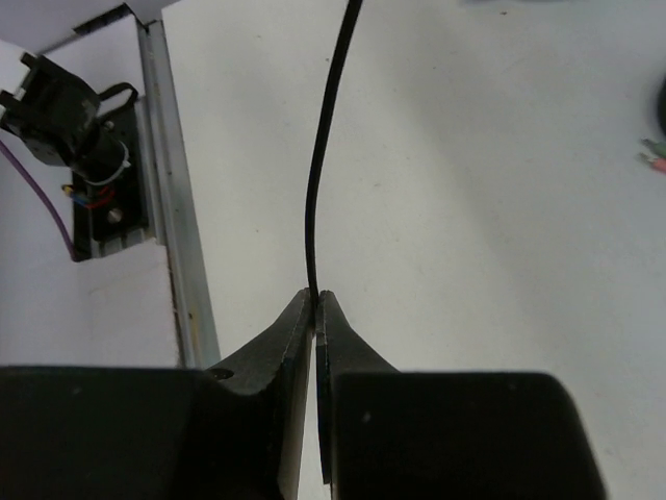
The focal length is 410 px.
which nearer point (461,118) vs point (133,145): Point (461,118)
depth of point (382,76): 48 centimetres
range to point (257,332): 40 centimetres
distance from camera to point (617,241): 35 centimetres
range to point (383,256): 40 centimetres
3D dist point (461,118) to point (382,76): 11 centimetres
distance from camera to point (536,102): 42 centimetres
